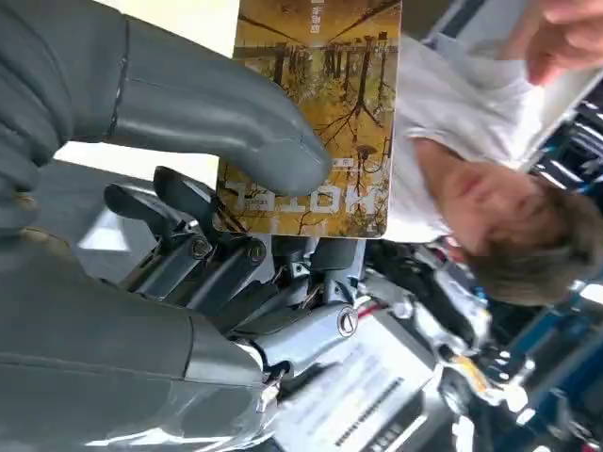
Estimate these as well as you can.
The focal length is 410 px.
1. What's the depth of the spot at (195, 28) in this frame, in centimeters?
It's about 44.3 centimeters away.
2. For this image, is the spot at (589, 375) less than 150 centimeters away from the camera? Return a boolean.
False
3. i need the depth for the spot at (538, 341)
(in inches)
I'd estimate 144.0 inches.
